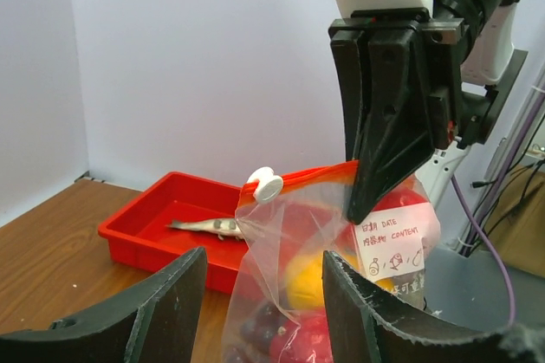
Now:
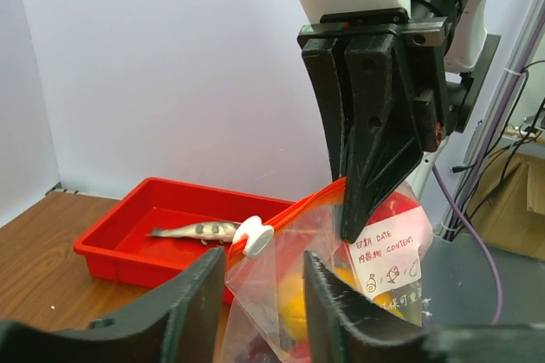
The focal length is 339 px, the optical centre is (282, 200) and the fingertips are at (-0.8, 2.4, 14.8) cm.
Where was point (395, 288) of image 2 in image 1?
[397, 275]
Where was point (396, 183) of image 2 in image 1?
[406, 174]
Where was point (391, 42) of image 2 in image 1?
[410, 36]
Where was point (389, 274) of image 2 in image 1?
[392, 260]
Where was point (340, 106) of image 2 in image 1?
[360, 94]
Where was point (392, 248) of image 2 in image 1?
[397, 235]
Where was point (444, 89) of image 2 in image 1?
[458, 88]
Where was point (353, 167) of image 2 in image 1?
[366, 151]
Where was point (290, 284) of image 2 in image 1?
[296, 264]
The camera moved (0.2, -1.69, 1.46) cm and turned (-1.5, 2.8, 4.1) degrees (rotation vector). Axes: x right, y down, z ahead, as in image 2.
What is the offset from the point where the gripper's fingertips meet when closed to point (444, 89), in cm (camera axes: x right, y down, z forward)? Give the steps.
Match in image 1: (458, 88)
Lens distortion: small
Corrected for the turn = (458, 88) rotated by (1.5, -2.8, -4.1) degrees = (430, 69)
Shift in y = 69 − 89 = -20 px
Pixels from centre = 69 − 200 = -131 px
Depth = (focal length × move down − pixels from centre × move ahead) ÷ shift = (339 × (-1.69) − (-131) × 1.46) ÷ (-20) = (-572.91 − (-191.26)) ÷ (-20) = -381.65 ÷ (-20) = 19.1 cm
Right of the camera = (x − centre x) × depth ÷ focal length = (444 − 282) × 19.1 ÷ 339 = 9.1 cm
Down from the camera = (y − centre y) × depth ÷ focal length = (89 − 200) × 19.1 ÷ 339 = -6.3 cm
Offset = (right, down, depth) − fingertips = (9.1, -6.3, 19.1) − (-0.8, 2.4, 14.8) = (9.9, -8.7, 4.3) cm
Between the fingers? no
